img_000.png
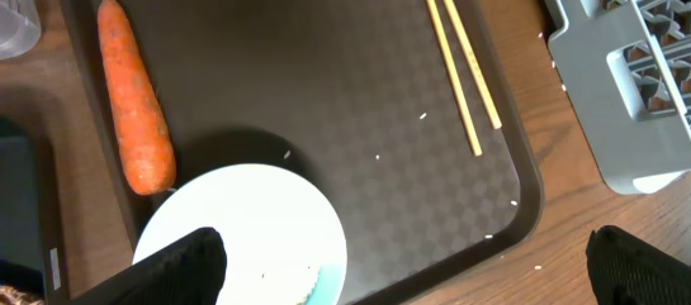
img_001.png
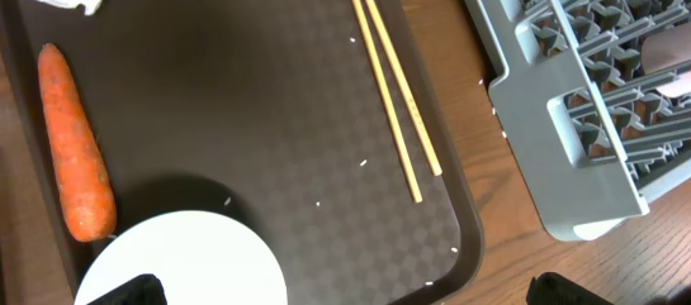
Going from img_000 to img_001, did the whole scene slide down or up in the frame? down
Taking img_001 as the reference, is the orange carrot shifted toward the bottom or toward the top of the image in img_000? toward the top
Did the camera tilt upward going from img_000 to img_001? yes
